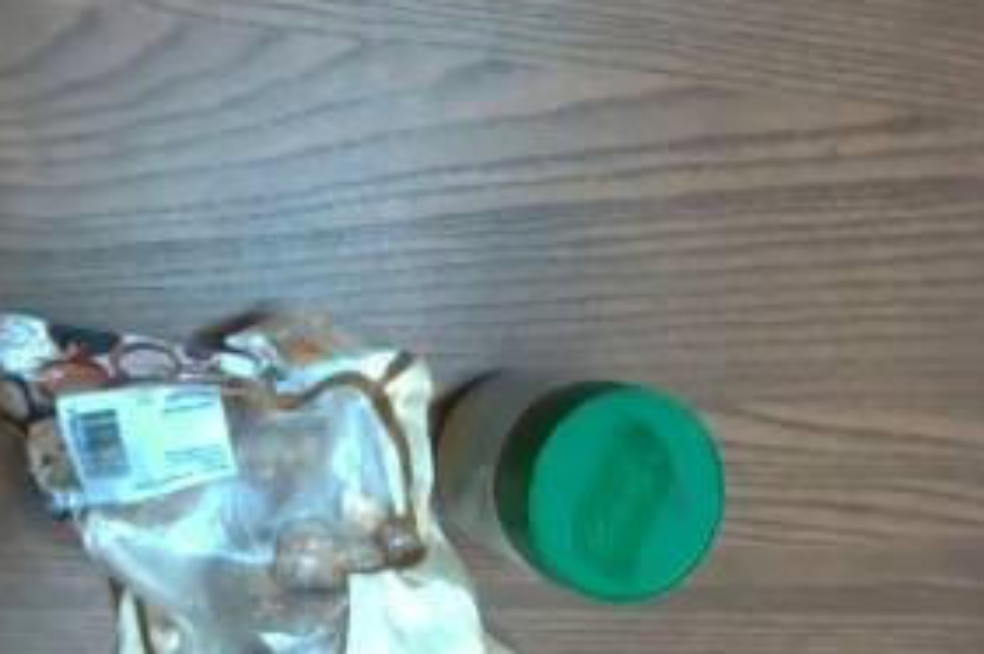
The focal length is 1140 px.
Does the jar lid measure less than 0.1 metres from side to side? yes
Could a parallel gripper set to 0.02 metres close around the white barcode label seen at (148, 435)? no
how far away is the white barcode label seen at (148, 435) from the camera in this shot Close to 0.346 metres.
